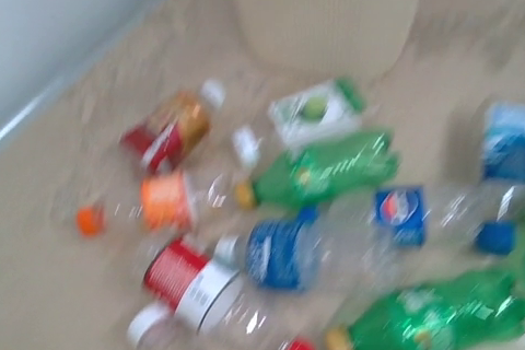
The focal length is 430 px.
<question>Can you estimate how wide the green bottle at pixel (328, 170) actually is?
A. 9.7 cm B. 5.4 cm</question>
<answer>B. 5.4 cm</answer>
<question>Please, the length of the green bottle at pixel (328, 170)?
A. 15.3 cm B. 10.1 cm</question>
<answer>A. 15.3 cm</answer>
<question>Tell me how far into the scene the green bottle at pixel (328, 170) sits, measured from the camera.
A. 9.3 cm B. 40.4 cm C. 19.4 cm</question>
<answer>B. 40.4 cm</answer>
